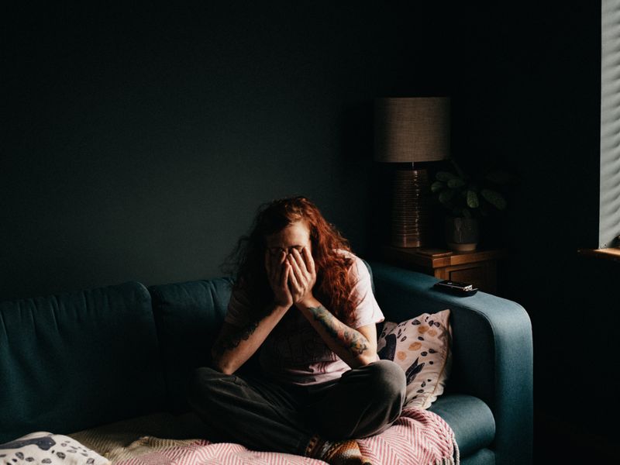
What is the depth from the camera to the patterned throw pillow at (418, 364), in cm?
218.4
